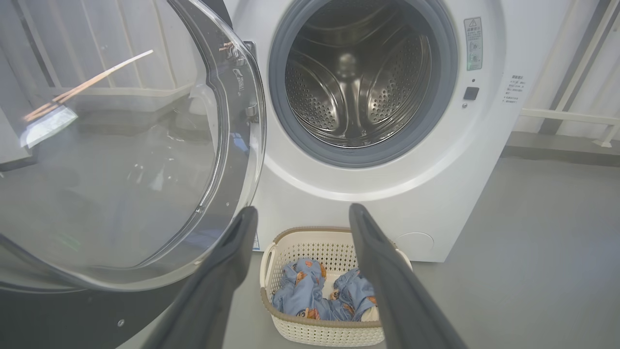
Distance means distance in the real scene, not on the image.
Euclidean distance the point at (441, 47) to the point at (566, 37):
127 cm
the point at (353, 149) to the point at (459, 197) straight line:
25 cm
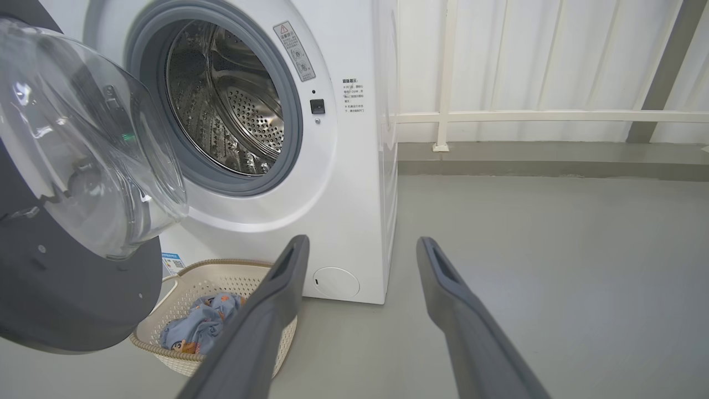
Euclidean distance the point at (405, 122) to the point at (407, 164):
19 cm
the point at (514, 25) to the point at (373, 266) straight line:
106 cm
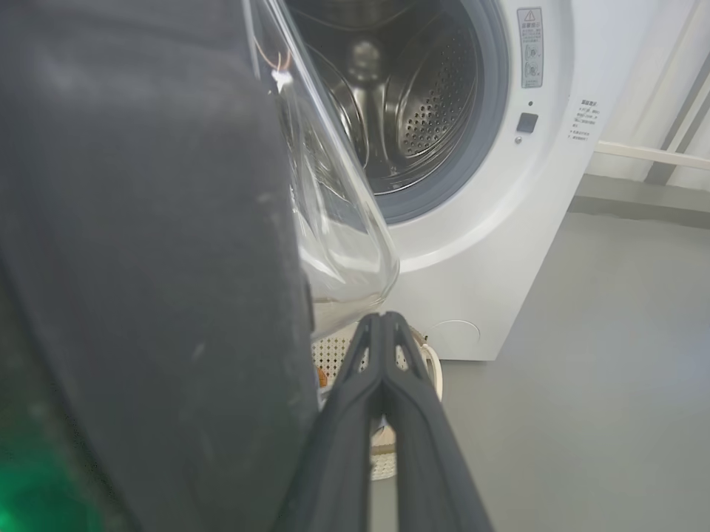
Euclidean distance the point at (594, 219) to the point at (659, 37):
62 cm
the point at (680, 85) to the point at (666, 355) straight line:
102 cm
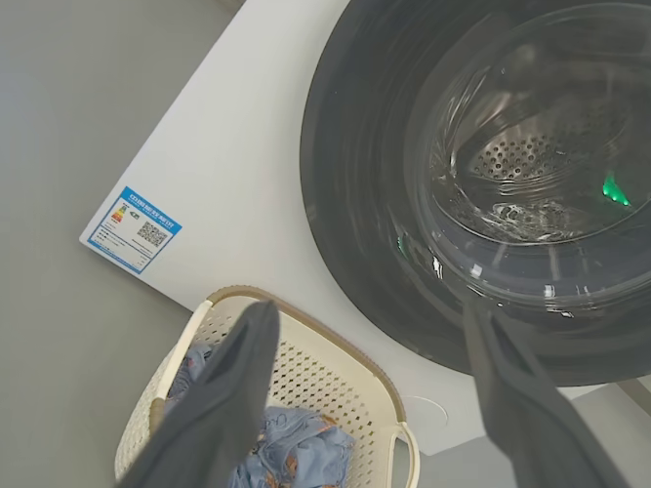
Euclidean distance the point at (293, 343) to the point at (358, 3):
38 cm
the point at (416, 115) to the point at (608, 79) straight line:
18 cm
